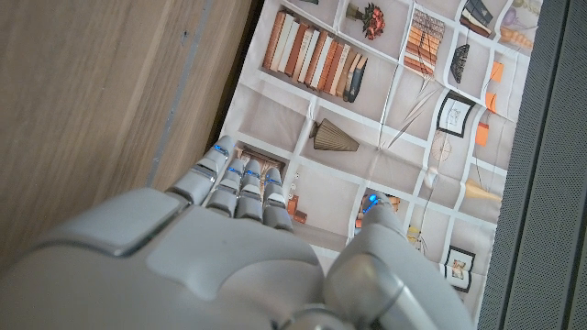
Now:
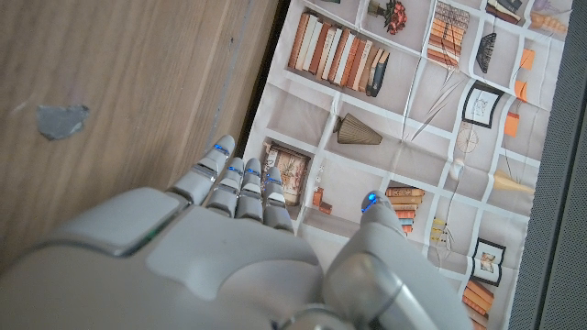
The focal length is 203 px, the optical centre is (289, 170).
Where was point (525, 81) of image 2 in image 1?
[494, 92]
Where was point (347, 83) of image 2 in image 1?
[324, 88]
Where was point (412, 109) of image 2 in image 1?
[388, 116]
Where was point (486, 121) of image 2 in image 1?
[459, 130]
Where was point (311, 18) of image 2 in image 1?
[287, 18]
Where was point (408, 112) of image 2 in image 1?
[385, 119]
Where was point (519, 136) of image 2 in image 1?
[489, 145]
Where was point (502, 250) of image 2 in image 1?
[472, 257]
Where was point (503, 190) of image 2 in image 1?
[473, 198]
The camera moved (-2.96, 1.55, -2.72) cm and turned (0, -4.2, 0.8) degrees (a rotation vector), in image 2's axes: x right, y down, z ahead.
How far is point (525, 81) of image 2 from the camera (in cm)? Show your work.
In image 1: (494, 92)
Lens distortion: small, but non-square pixels can throw off triangulation
Depth by eye ≈ 60.2 cm
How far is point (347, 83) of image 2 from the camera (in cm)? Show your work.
In image 1: (324, 88)
Lens distortion: small, but non-square pixels can throw off triangulation
Depth by eye ≈ 54.3 cm
